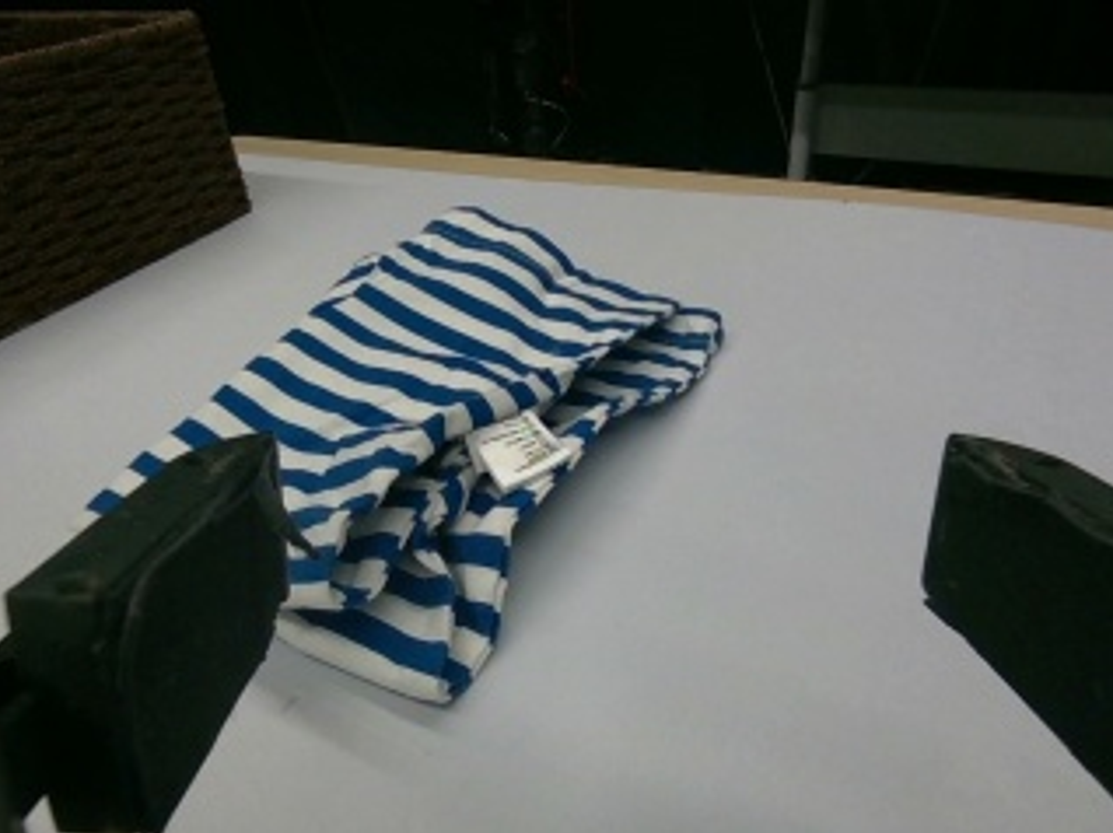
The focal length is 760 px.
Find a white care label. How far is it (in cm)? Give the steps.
Location: (516, 449)
Endpoints: (478, 468), (547, 434)
Apparent span = √((547 − 478)² + (468 − 434)²) = 77 px
Actual span ≈ 2.4 cm
Distance from the camera = focal length × actual span / apparent span = 760 × 2.4 / 77 = 23.7 cm
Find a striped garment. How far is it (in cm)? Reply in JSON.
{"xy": [463, 334], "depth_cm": 30.1}
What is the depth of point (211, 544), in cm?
7.2
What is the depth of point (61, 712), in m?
0.060
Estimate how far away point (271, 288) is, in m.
0.411
